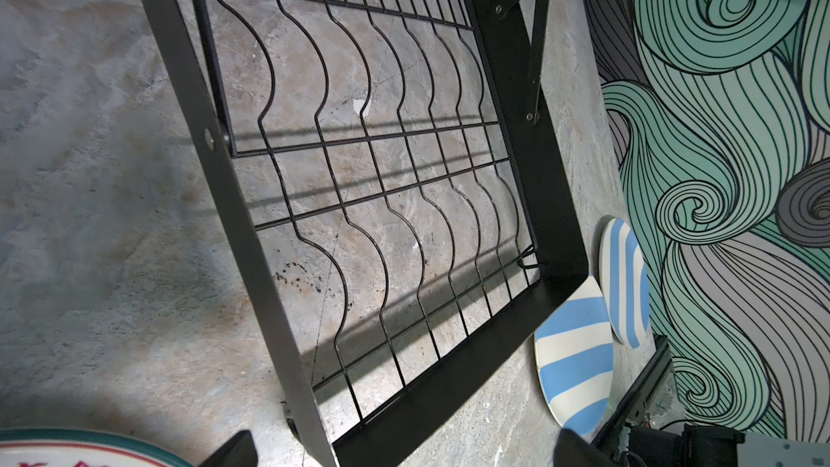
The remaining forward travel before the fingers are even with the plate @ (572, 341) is 239 mm.
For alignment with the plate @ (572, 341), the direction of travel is right.
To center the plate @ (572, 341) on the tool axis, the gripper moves 207 mm to the right and 165 mm down.
